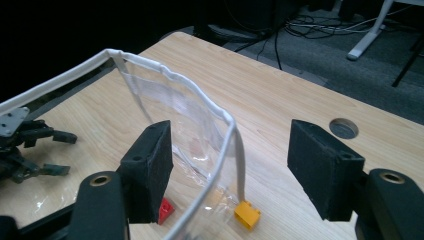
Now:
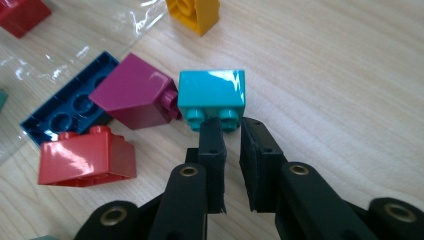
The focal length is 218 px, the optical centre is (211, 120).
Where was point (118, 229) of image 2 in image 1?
on the gripper
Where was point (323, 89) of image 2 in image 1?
out of view
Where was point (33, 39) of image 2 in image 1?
[166, 226]
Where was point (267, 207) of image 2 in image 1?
on the gripper
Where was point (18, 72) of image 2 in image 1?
out of view
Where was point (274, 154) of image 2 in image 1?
on the gripper
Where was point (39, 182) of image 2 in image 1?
out of view
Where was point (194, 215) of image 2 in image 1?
on the gripper
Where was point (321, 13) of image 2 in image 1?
[310, 221]
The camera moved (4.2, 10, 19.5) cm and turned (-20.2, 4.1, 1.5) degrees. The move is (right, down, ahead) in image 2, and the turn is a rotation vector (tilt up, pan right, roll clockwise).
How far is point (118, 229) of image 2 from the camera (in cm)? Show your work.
In image 1: it moves with the camera, so can't triangulate
Estimated depth ≈ 5.0 cm
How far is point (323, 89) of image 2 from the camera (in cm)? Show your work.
In image 1: out of view, so can't triangulate
Estimated depth ≈ 13.3 cm
